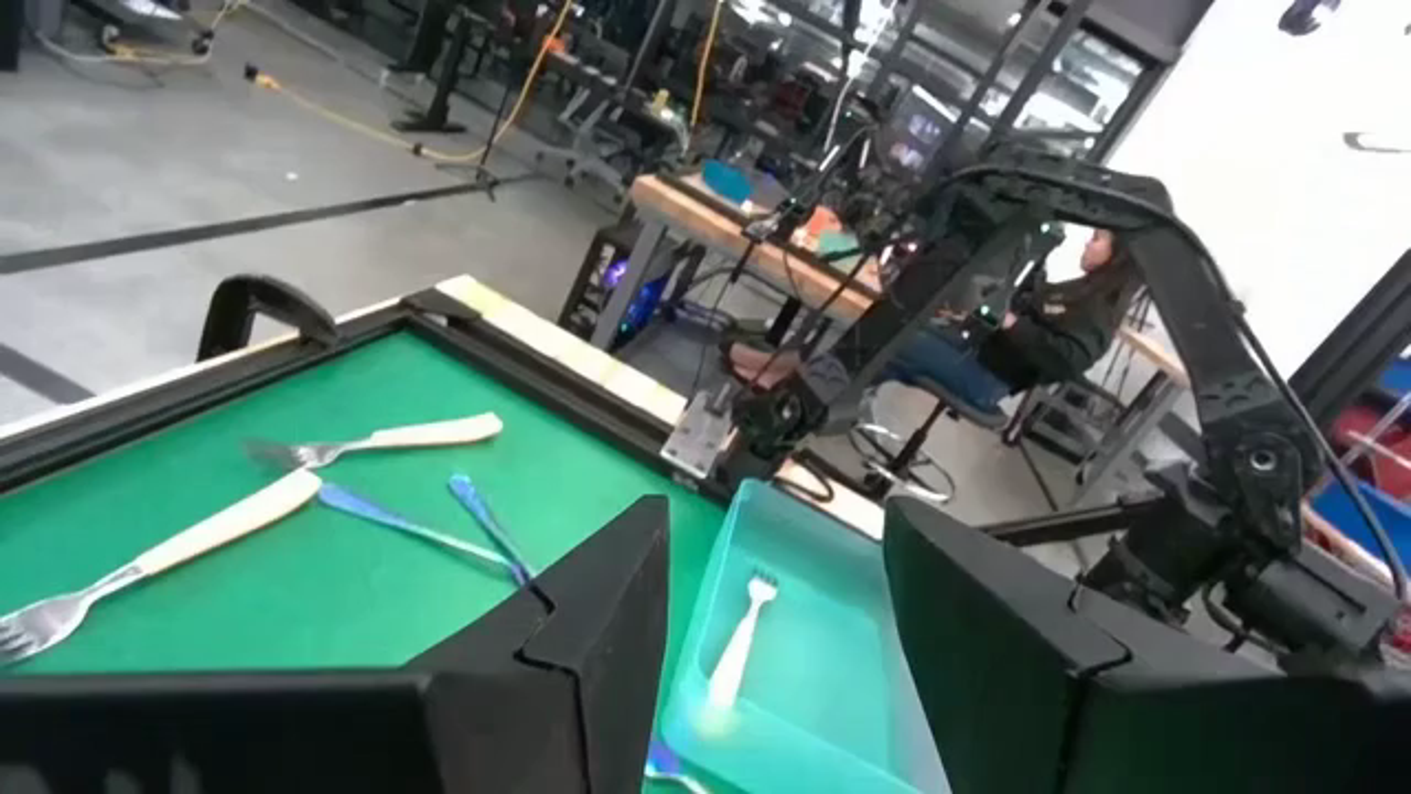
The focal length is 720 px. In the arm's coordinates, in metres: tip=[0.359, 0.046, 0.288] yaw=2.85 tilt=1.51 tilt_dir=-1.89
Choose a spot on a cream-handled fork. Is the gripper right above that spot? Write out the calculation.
Cream-handled fork: at (36, 627)
Going straight down, the gripper lands: below the picture
Error right in the picture ~ -0.208 m
Error up in the picture ~ 0.158 m
Picture right, in the arm's axes = (cos(yaw), sin(yaw)) = (cos(2.85), sin(2.85)) = (-0.958, 0.287)
Picture up, in the arm's axes = (-sin(yaw), cos(yaw)) = (-0.287, -0.958)
Move = error right * picture right + error up * picture up = -0.208 * (-0.958, 0.287) + 0.158 * (-0.287, -0.958) = (0.154, -0.211) m
Goal = tip + move = (0.359, 0.046) + (0.154, -0.211) = (0.513, -0.165) m
Length of the move = sqrt(0.154**2 + (-0.211)**2) = 0.261 m
Lined up (within 0.02 m)? 0.261 >= 0.02, so no
